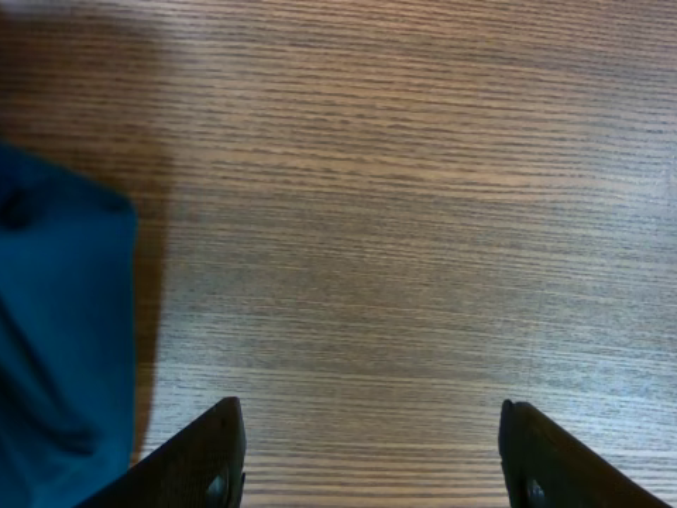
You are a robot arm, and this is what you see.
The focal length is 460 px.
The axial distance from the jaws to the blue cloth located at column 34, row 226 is 8.2 centimetres.
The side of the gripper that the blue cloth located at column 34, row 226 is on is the left.
